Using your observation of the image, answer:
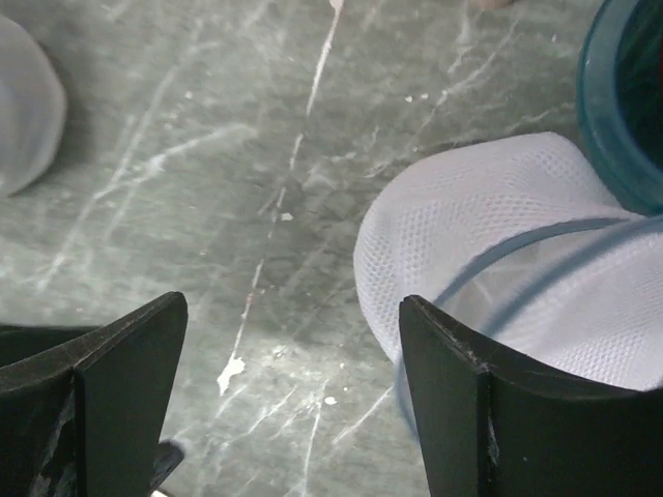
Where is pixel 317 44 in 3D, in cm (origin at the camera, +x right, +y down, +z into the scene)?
(-1.1, -15.1, 32.9)

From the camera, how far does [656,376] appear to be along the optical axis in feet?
0.661

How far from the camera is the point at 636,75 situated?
0.283 meters

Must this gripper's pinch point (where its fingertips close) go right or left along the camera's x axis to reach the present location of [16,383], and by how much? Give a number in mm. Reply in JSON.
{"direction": "left", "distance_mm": 40}

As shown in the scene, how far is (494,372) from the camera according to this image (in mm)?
80

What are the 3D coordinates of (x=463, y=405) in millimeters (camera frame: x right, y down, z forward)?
(26, 31, 89)

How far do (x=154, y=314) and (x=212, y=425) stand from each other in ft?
0.908

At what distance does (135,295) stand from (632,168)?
35.3 centimetres

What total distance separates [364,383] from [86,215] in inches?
10.73

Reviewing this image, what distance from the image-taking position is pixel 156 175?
362mm

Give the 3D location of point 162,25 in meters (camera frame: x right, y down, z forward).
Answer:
(-0.138, -0.181, 0.355)

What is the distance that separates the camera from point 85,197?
0.378m

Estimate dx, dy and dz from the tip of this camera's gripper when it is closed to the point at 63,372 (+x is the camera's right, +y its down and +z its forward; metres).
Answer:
(-0.036, 0.005, -0.070)

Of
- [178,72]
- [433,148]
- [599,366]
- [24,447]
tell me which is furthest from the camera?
[178,72]

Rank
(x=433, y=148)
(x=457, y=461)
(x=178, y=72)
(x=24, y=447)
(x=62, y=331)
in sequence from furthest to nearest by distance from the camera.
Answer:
1. (x=178, y=72)
2. (x=433, y=148)
3. (x=62, y=331)
4. (x=457, y=461)
5. (x=24, y=447)

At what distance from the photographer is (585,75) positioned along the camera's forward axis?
22.0 cm

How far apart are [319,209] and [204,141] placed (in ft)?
0.358

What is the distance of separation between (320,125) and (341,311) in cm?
13.8

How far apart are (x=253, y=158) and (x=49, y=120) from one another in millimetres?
168

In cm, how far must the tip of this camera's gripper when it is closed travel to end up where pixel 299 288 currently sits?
19.1

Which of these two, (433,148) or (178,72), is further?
(178,72)

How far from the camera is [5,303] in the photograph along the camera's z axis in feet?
1.320

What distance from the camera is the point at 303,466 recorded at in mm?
345

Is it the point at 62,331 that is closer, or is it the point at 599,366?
the point at 599,366

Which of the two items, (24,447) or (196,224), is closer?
(24,447)

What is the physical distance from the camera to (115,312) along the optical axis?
376mm

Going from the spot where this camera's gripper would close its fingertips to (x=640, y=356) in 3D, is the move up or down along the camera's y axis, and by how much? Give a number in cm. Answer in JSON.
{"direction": "down", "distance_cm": 2.8}
